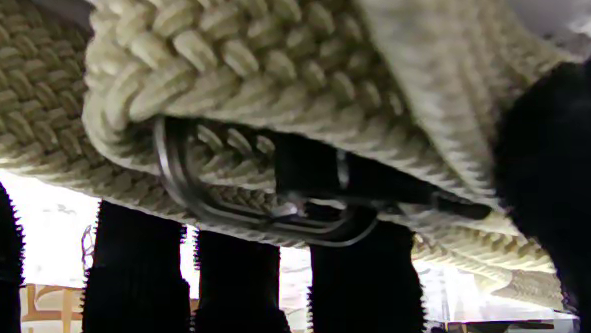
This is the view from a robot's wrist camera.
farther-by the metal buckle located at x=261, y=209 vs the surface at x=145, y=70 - 0.032 meters
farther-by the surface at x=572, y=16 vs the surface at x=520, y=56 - 0.030 meters
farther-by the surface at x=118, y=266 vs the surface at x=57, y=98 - 0.022 meters
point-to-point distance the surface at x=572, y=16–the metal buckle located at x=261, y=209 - 0.066 meters
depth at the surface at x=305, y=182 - 0.078 meters
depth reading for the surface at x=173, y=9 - 0.059 meters
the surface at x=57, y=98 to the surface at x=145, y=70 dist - 0.027 meters
